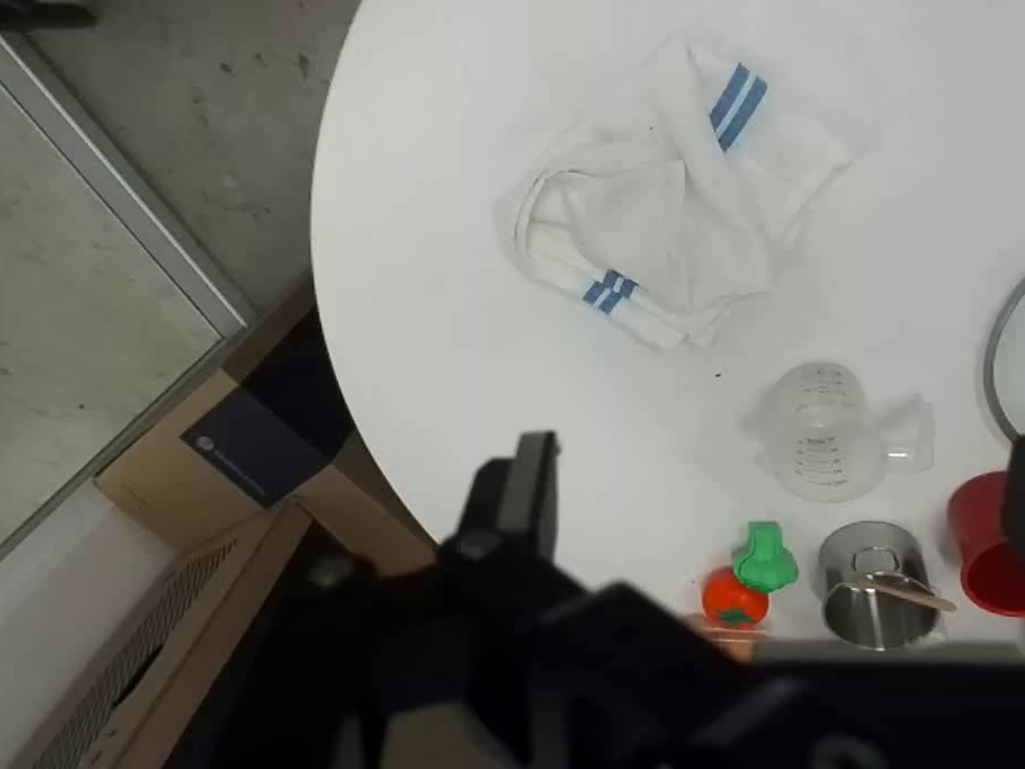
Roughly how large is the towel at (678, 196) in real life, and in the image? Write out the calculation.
Real size ≈ 21.2 cm
Endpoints: (582, 300), (779, 90)
Size in pixels = √((779 − 582)² + (300 − 90)²) = 288 px
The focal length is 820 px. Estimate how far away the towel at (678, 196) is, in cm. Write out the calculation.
Depth = focal length × real size / size in pixels = 820 × 21.2 / 288 = 60.4 cm
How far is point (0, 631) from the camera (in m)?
1.214
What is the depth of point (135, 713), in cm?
108.6
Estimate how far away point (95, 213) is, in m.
1.779
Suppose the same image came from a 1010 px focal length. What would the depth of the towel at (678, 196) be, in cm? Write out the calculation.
Depth = focal length × real size / size in pixels = 1010 × 21.2 / 288 = 74.3 cm
